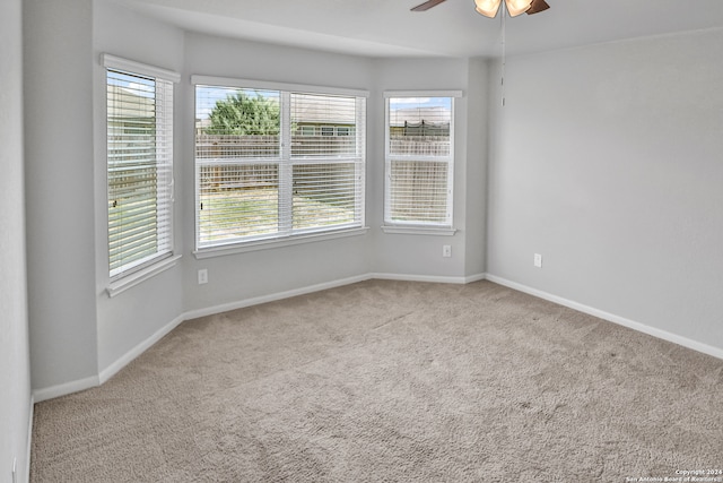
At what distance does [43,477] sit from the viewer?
2324mm

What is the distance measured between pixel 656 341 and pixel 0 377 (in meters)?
4.05

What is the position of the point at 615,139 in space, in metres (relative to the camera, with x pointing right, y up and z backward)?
(2.01, 0.81, -4.25)

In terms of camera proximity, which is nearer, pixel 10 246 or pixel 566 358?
pixel 10 246

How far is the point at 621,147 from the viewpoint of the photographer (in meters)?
4.21

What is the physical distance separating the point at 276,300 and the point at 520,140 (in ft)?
9.01

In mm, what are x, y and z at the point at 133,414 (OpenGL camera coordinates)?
(-1219, -925, -2869)

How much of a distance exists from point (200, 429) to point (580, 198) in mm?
3520

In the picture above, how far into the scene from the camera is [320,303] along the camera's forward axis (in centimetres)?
484

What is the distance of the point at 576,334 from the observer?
13.5 feet

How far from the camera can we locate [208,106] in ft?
14.2

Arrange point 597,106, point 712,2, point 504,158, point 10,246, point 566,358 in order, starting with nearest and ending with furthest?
1. point 10,246
2. point 712,2
3. point 566,358
4. point 597,106
5. point 504,158

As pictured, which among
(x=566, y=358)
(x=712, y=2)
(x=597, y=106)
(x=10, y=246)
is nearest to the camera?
(x=10, y=246)

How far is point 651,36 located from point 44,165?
13.5 ft

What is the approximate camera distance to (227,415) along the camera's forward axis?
286cm

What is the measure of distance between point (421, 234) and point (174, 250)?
97.8 inches

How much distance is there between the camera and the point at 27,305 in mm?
2859

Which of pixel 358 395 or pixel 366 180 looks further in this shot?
pixel 366 180

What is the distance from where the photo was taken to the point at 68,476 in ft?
7.66

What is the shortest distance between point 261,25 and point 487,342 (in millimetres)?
2806

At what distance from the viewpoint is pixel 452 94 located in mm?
5227

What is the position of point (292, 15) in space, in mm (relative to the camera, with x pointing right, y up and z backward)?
(-460, 1496, -3549)

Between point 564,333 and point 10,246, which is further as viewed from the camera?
point 564,333
